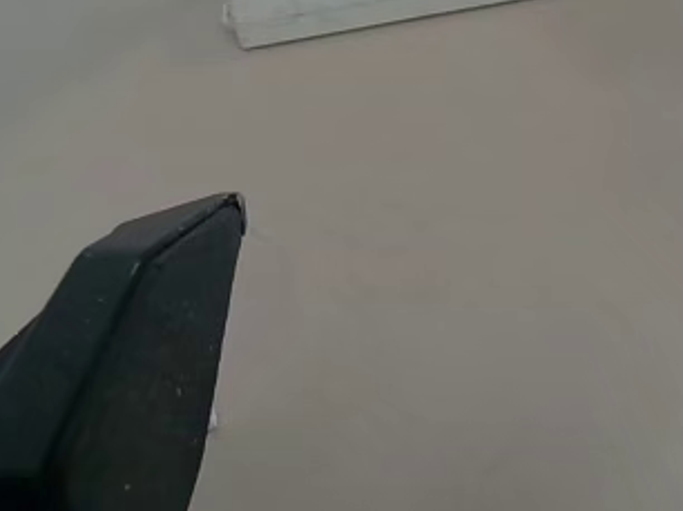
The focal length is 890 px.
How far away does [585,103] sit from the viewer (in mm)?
322

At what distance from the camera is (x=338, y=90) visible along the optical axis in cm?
35.3

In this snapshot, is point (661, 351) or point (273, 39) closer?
point (661, 351)

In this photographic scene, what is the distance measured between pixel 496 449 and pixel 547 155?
0.115m

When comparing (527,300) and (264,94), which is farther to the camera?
(264,94)

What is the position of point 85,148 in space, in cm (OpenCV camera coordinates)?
(-10.0, -4.3, 35.8)

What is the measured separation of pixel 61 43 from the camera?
1.343ft

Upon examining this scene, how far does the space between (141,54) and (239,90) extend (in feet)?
0.189

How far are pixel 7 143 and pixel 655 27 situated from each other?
0.876 feet

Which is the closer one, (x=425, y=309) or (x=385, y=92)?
(x=425, y=309)

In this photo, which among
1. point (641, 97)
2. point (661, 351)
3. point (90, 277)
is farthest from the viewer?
point (641, 97)

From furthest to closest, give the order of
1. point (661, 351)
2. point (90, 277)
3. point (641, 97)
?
point (641, 97) → point (661, 351) → point (90, 277)

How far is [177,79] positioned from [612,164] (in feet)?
0.612

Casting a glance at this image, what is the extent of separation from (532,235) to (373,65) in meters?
0.114

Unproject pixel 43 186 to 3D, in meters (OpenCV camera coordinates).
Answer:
(-0.112, -0.027, 0.348)

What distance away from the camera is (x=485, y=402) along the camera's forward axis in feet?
0.823

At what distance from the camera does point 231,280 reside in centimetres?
10.2

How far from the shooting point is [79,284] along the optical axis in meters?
0.076

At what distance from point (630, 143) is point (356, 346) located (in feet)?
0.402

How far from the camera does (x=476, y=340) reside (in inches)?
10.46

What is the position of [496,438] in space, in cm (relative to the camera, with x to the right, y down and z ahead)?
(4.2, 5.0, 24.2)

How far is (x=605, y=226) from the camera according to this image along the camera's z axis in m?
0.283

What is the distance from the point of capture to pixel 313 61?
36.8 centimetres
